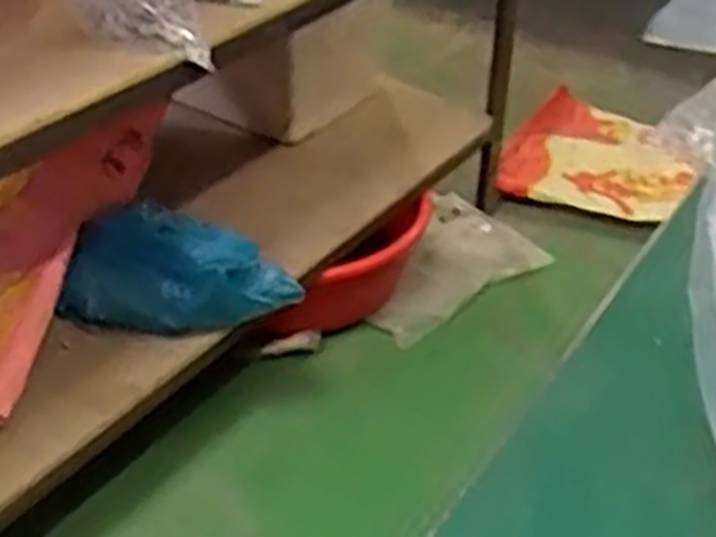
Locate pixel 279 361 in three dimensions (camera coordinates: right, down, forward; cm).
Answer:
(-11.6, 13.7, 147.6)

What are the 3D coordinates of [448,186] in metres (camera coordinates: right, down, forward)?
(0.172, -0.156, 1.897)

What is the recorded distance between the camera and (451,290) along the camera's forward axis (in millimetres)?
1616

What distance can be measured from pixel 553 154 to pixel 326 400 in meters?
0.808

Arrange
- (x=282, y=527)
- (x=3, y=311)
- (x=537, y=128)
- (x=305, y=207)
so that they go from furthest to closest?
(x=537, y=128), (x=305, y=207), (x=282, y=527), (x=3, y=311)

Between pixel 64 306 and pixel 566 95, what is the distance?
1249mm

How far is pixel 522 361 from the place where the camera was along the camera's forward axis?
1471 millimetres

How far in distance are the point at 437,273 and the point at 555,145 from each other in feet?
1.622

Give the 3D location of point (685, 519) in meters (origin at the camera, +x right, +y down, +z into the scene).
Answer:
(0.129, 0.099, 0.393)

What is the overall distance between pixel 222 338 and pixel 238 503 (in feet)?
0.849

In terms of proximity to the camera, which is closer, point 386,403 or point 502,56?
point 386,403

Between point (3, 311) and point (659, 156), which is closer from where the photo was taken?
point (3, 311)

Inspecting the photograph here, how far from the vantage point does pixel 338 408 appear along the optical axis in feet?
4.687

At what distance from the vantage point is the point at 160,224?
1.202m

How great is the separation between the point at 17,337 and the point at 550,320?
2.626 ft

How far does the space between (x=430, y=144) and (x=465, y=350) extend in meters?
0.330

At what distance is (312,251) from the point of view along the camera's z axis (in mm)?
1505

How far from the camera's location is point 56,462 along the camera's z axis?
3.606 ft

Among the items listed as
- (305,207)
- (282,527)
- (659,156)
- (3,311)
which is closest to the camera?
(3,311)

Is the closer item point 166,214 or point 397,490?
point 166,214

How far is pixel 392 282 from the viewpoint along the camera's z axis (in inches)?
61.50

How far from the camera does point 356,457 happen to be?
1387mm

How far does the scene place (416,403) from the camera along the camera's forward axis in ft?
4.688
